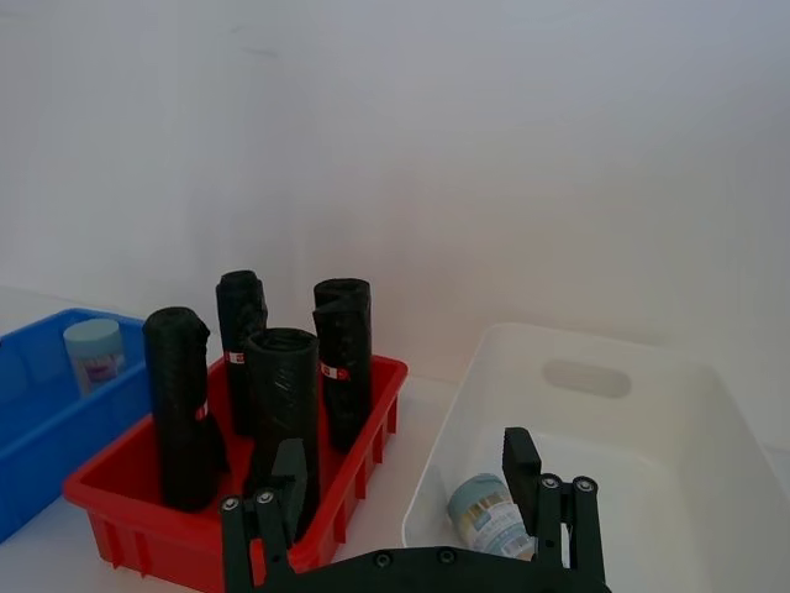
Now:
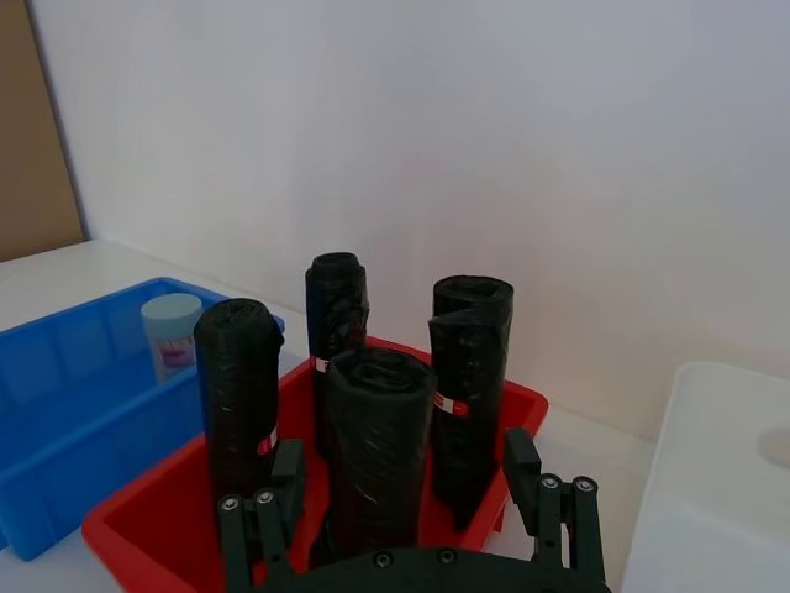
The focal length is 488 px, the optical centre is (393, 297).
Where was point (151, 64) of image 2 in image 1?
[37, 115]
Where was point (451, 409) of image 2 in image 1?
[335, 375]
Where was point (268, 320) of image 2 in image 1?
[196, 319]
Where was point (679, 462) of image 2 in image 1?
[497, 395]
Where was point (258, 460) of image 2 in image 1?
[197, 424]
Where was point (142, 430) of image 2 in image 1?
[86, 428]
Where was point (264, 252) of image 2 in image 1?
[165, 279]
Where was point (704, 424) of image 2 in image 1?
[508, 366]
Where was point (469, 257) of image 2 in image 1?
[343, 268]
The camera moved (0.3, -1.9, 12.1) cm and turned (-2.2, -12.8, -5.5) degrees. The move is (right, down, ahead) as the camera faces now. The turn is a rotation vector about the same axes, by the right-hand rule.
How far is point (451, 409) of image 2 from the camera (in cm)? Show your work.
In image 1: (335, 375)
Lens distortion: small
With the camera's turn undone = (335, 375) rotated by (2.2, 12.8, 5.5) degrees = (438, 355)
Disparity in y = 355 − 409 = -54 px
Pixels from centre = 355 − 297 = 58 px
Depth = (focal length × move down − pixels from centre × move ahead) / disparity = (488 × (-1.9) − 58 × 12.1) / (-54) = (-927.2 − 701.8) / (-54) = -1629 / (-54) = 30.2 cm
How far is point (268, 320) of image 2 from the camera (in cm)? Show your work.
In image 1: (196, 319)
Lens distortion: small
With the camera's turn undone = (196, 319) rotated by (2.2, 12.8, 5.5) degrees = (314, 287)
Disparity in x = 314 − 268 = 46 px
Pixels from centre = 314 − 393 = -79 px
Depth = (focal length × move right − pixels from centre × move ahead) / disparity = (488 × 0.3 − (-79) × 12.1) / 46 = (146.4 − (-955.9)) / 46 = 1102.3 / 46 = 24.0 cm
